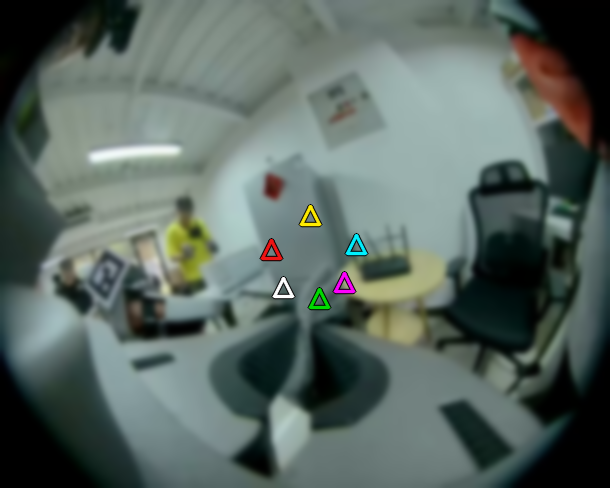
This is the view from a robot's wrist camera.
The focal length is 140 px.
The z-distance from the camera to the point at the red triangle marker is 108.2 centimetres.
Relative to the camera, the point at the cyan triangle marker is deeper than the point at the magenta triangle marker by 40.0 centimetres.
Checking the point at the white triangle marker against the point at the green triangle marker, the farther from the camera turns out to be the point at the white triangle marker.
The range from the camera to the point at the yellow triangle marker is 92.6 centimetres.
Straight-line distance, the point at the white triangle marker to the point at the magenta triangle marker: 55.8 centimetres.
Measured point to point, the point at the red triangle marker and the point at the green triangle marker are 103.0 centimetres apart.
